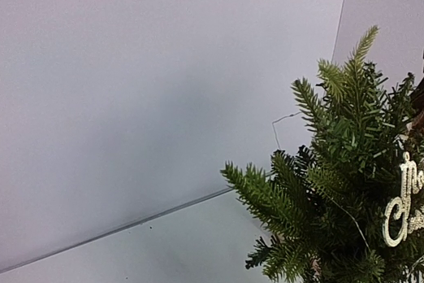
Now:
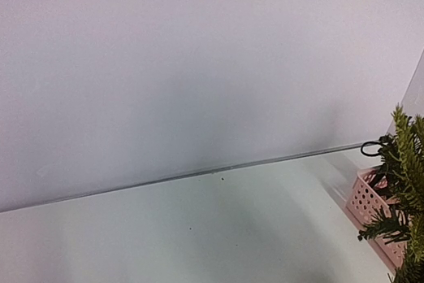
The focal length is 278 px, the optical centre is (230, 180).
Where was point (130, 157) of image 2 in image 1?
[64, 221]
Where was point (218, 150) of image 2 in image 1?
[142, 201]
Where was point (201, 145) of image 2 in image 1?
[126, 200]
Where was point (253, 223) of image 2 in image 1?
[182, 263]
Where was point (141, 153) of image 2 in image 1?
[73, 216]
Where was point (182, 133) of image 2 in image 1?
[106, 193]
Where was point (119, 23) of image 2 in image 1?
[33, 104]
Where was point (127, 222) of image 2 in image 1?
[70, 281]
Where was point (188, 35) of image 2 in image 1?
[94, 105]
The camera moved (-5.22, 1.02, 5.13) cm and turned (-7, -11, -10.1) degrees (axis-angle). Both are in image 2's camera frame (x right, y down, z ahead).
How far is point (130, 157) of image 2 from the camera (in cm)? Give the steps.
Same point in image 1: (64, 221)
Lens distortion: too large to triangulate
Depth ≈ 47.6 cm
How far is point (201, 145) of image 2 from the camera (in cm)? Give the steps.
Same point in image 1: (126, 200)
Lens distortion: too large to triangulate
Depth ≈ 53.5 cm
